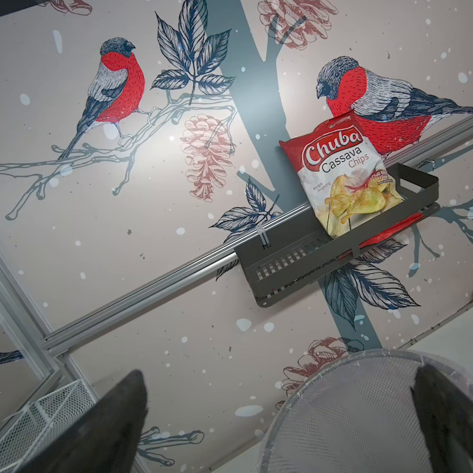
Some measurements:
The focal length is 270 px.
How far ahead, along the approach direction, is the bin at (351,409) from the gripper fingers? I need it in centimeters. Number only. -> 15.9
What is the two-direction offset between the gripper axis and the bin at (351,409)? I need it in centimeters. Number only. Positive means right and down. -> (+10.1, +28.1)
